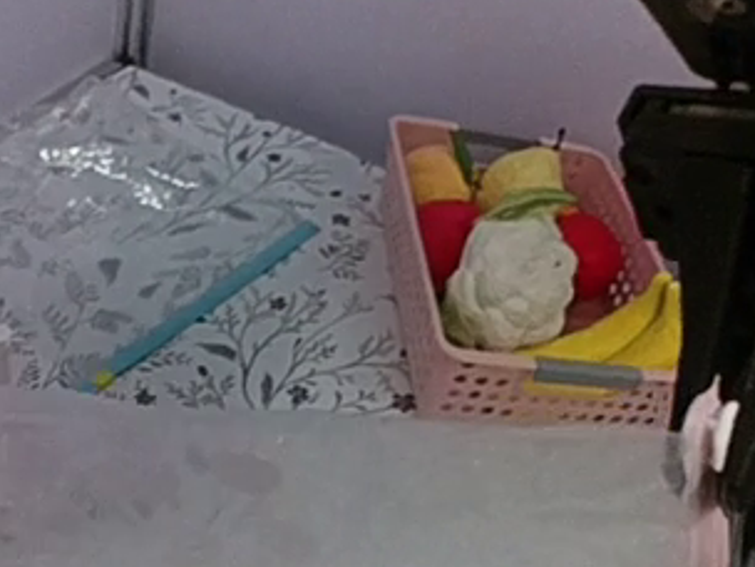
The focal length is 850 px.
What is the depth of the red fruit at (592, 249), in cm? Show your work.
Physical size ≈ 6.8 cm
Edge pixels: (584, 214), (603, 294)
Apparent size = sqrt((603 - 584)^2 + (294 - 214)^2) = 82 px
Distance = focal length * physical size / apparent size = 850 * 6.8 / 82 = 70.5 cm
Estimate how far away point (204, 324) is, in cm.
60.5
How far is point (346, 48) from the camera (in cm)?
79.7
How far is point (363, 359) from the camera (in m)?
0.62
